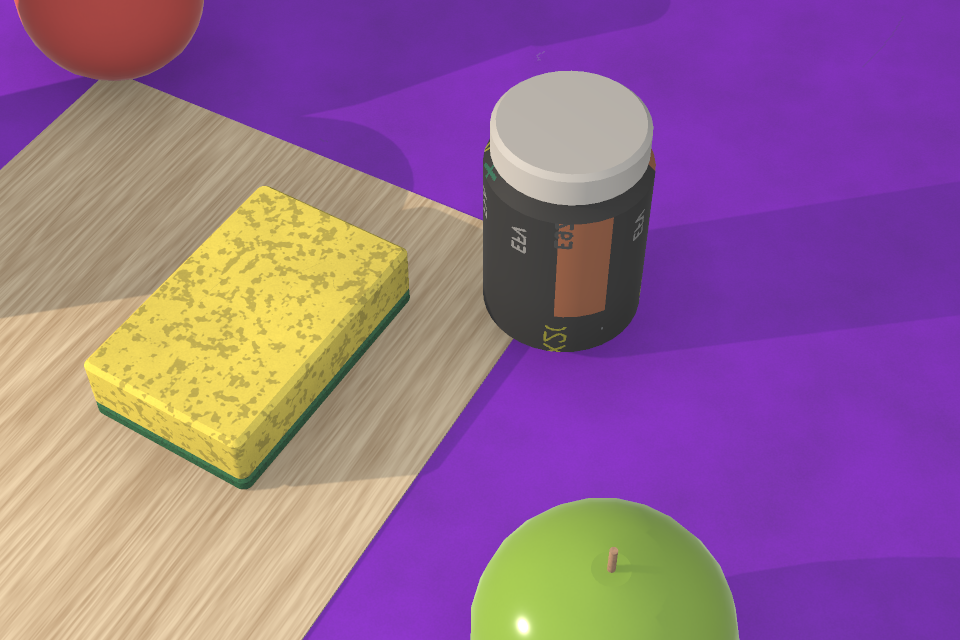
**How far is the jar at (566, 209) to the sponge at (250, 335)? Tell me briefly.**
Just about 126 mm.

**Determine the length of the jar at (566, 209). Answer in a sentence.**
I'd guess 107 mm.

**How wide is the sponge at (250, 335) from the gripper's point of view? Tell me briefly.**
Just about 76 mm.

**Planning a pinch grasp: is the jar at (566, 209) narrower than the 80 mm finger gap? Answer yes or no.**
Yes.

**How long is the sponge at (250, 335), measured along its longest visible side? Answer in a sentence.**
I'd put the sponge at (250, 335) at 113 mm.

